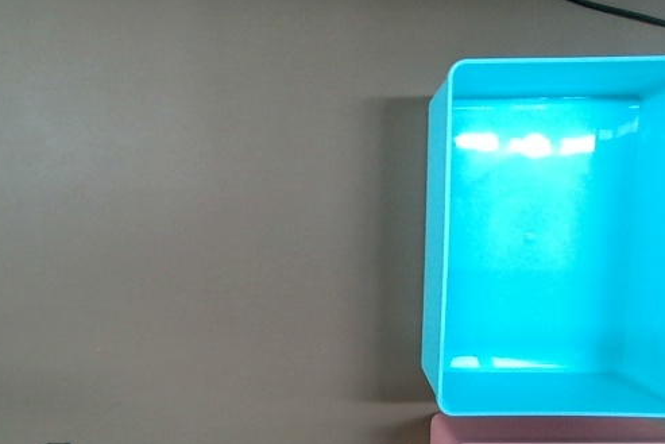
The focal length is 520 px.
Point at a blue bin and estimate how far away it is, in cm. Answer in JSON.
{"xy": [560, 266], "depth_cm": 56.0}
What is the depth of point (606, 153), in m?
0.545
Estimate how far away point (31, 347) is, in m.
0.595
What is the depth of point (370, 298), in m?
0.572
